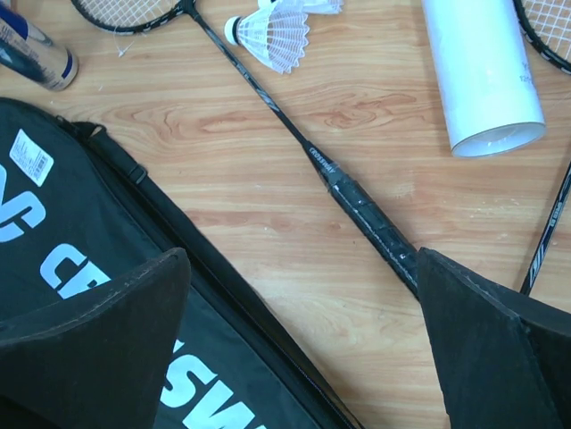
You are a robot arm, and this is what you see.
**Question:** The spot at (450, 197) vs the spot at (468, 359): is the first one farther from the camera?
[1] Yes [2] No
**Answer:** [1] Yes

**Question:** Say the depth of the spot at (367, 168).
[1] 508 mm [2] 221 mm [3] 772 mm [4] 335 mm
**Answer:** [4] 335 mm

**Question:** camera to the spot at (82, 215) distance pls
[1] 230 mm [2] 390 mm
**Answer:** [2] 390 mm

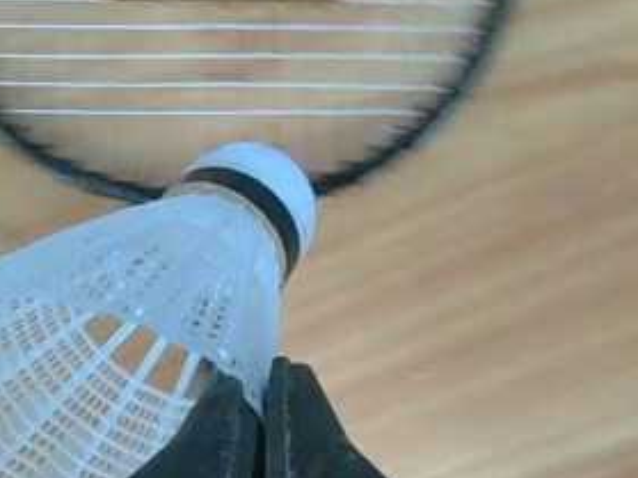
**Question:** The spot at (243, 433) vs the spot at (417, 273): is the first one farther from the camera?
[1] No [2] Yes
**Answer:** [1] No

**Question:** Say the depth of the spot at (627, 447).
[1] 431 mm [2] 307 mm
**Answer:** [2] 307 mm

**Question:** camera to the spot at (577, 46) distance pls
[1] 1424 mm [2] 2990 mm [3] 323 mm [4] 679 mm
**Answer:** [3] 323 mm

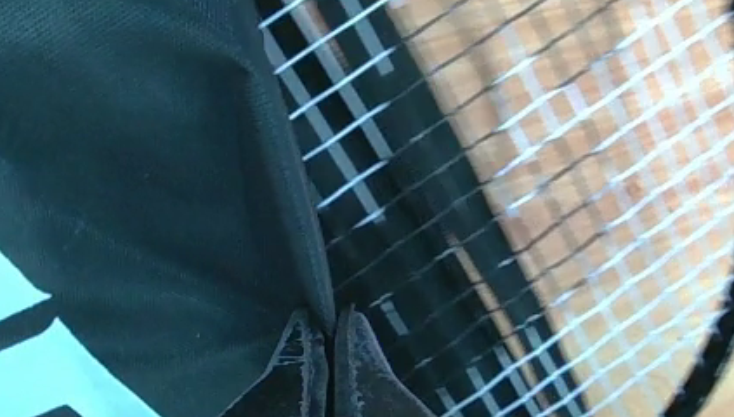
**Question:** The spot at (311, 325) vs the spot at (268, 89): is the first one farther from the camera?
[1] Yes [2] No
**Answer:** [2] No

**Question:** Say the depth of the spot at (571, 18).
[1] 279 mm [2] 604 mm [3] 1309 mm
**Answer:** [1] 279 mm

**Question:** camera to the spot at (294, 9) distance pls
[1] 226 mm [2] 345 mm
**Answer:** [1] 226 mm

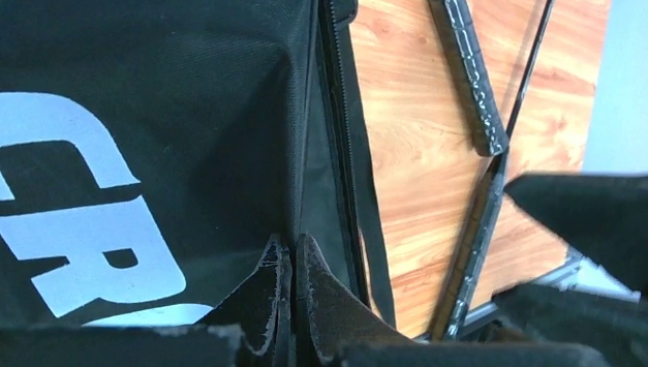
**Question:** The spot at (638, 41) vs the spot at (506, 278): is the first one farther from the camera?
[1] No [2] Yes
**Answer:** [2] Yes

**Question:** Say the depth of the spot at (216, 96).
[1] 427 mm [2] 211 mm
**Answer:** [2] 211 mm

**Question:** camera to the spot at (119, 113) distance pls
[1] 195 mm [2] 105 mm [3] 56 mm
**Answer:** [1] 195 mm

